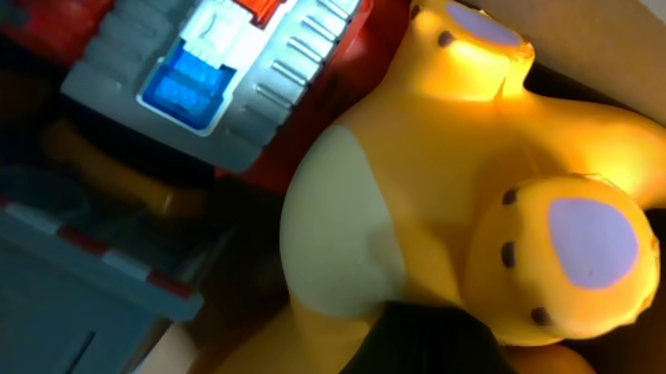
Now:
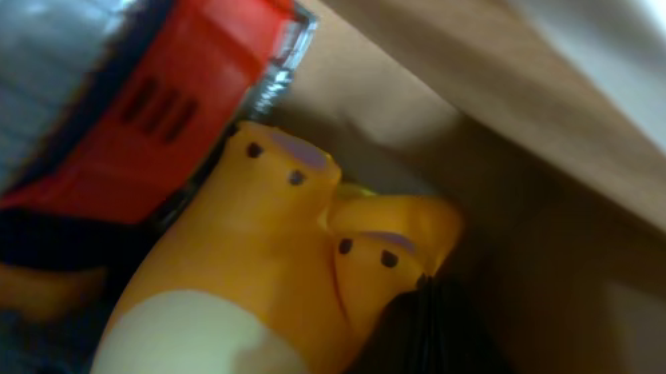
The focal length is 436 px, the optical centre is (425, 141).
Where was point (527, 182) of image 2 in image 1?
hidden
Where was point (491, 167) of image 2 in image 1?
hidden
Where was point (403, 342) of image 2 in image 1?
on the gripper
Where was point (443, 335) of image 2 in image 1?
on the gripper
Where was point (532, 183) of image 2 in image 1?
hidden
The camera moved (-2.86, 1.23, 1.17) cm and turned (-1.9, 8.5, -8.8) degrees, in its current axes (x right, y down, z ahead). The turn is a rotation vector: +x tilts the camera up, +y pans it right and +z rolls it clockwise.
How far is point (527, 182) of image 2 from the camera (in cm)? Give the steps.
In image 1: hidden, so can't triangulate
Estimated depth ≈ 14.0 cm
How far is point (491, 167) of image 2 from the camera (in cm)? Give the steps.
In image 1: hidden, so can't triangulate
Estimated depth ≈ 13.7 cm
